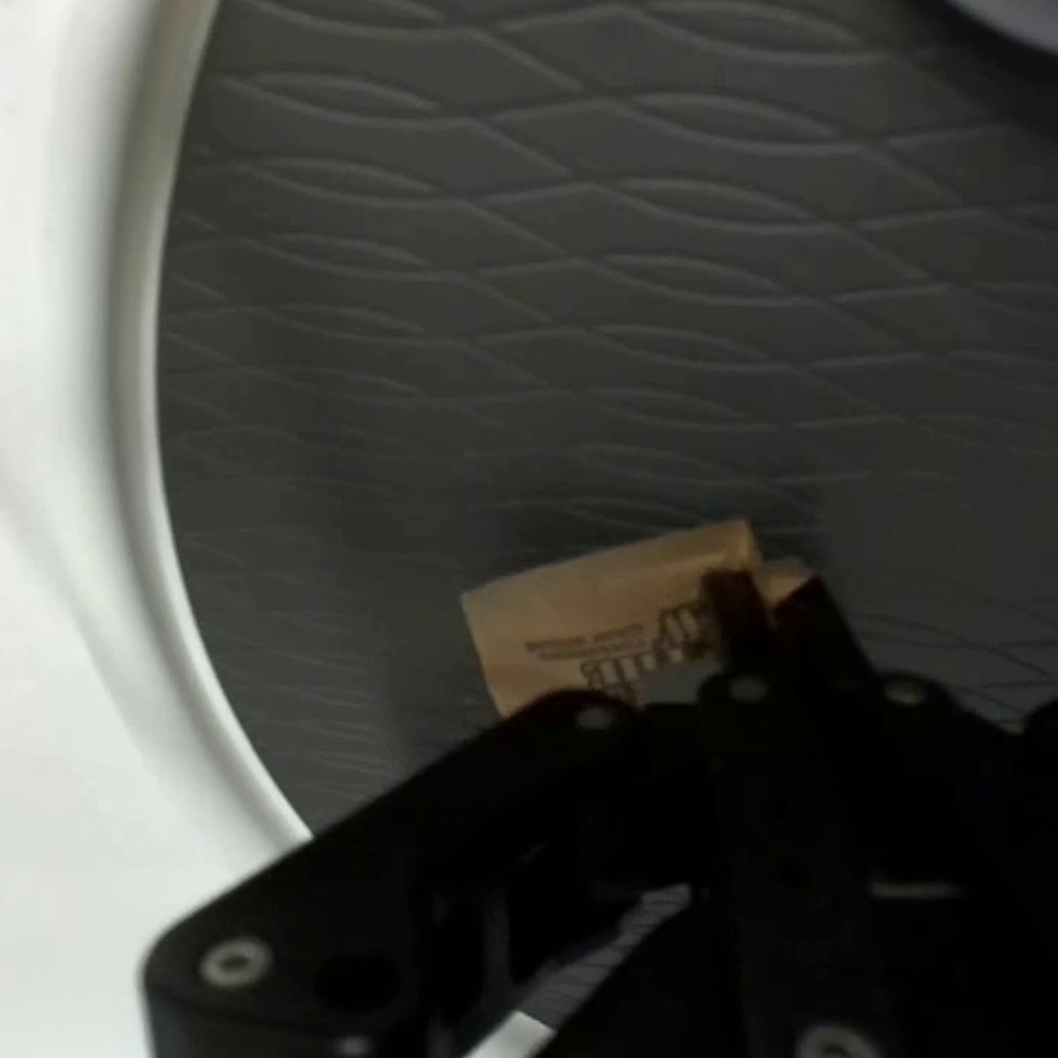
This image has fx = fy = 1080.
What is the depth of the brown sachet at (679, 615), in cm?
16.6
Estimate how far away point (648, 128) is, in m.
0.127
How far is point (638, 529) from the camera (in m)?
0.169
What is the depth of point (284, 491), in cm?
17.2
